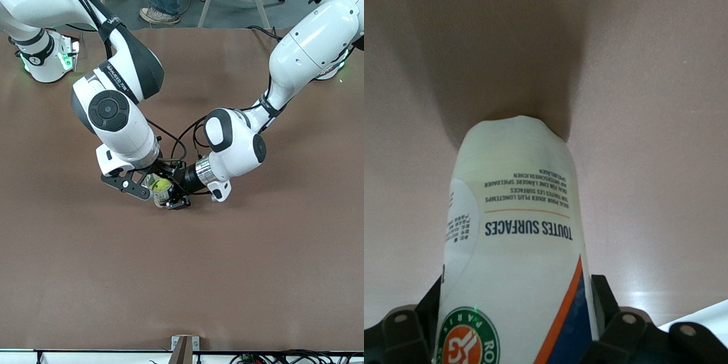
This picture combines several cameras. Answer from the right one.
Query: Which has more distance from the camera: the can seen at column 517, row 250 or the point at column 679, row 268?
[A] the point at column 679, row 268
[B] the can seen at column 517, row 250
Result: [A] the point at column 679, row 268
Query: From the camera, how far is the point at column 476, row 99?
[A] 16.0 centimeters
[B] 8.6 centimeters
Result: [A] 16.0 centimeters
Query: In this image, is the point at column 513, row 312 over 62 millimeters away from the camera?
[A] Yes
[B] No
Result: [A] Yes
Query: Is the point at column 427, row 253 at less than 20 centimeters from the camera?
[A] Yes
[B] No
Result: [B] No
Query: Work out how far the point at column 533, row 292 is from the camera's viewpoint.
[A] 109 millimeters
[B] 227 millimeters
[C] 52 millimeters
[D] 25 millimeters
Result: [A] 109 millimeters
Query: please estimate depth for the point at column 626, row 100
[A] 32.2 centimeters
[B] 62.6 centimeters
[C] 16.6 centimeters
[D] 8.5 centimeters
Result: [C] 16.6 centimeters
